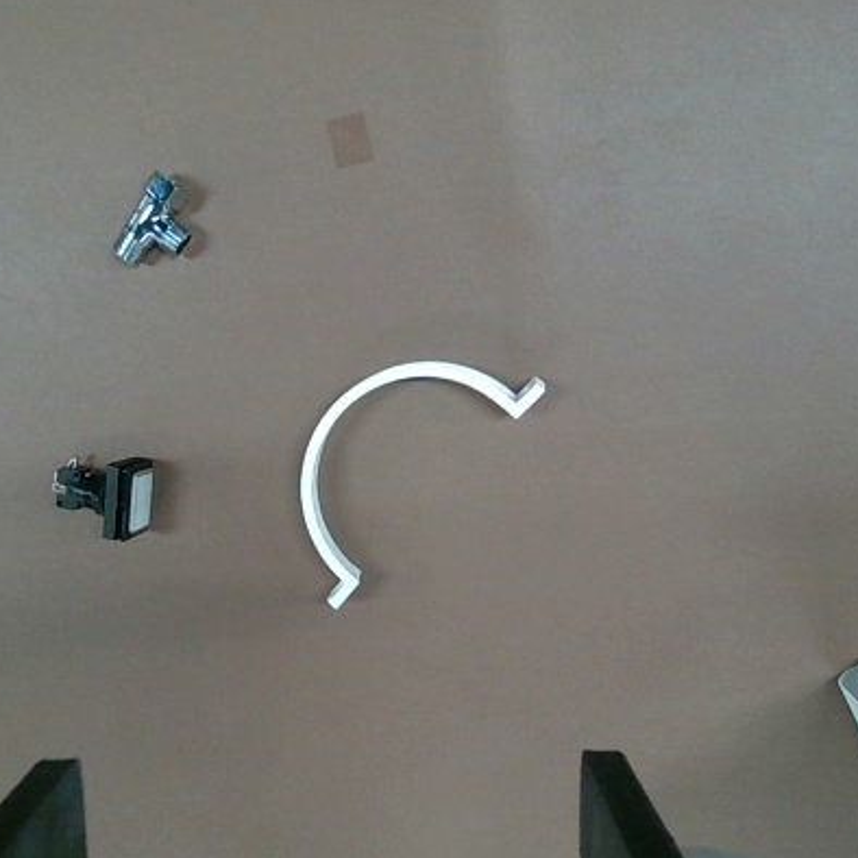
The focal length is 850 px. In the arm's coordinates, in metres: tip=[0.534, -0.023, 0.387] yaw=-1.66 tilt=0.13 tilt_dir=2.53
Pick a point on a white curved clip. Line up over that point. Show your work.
White curved clip: pixel (517, 401)
Spot straight below the gripper: (413, 429)
Offset right in the picture ≈ 0.065 m
Offset up in the picture ≈ 0.020 m
Picture right, in the arm's axes = (cos(yaw), sin(yaw)) = (cos(-1.66), sin(-1.66)) = (-0.089, -0.996)
Picture up, in the arm's axes = (-sin(yaw), cos(yaw)) = (0.996, -0.089)
Move = offset right * picture right + offset up * picture up = 0.065 * (-0.089, -0.996) + 0.020 * (0.996, -0.089) = (0.014, -0.067) m
New position = tip + move = (0.534, -0.023) + (0.014, -0.067) = (0.548, -0.090) m
Length of the move = sqrt(0.014^2 + (-0.067)^2) = 0.068 m
Lined up to begin with (within 0.02 m)? 0.068 >= 0.02, so no
